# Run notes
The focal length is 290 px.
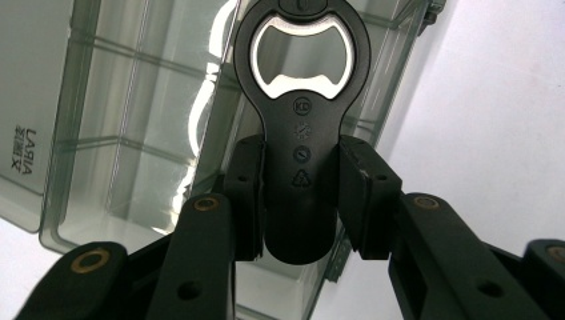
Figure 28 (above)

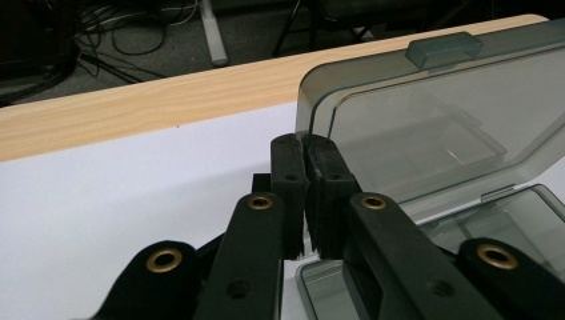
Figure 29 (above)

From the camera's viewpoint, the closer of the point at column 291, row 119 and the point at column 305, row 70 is the point at column 291, row 119.
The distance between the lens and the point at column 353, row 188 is 7.9 centimetres.
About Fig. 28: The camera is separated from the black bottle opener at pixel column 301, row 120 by 8.8 centimetres.
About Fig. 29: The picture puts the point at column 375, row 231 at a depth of 6.3 centimetres.
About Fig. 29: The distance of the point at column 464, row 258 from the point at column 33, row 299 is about 25.3 centimetres.
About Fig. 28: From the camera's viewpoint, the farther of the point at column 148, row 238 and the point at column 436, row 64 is the point at column 148, row 238.
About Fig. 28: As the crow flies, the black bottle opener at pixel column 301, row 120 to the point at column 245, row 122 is 7.0 centimetres.
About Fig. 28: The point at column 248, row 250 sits 7.5 centimetres from the camera.
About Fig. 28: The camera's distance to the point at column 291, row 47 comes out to 14.4 centimetres.
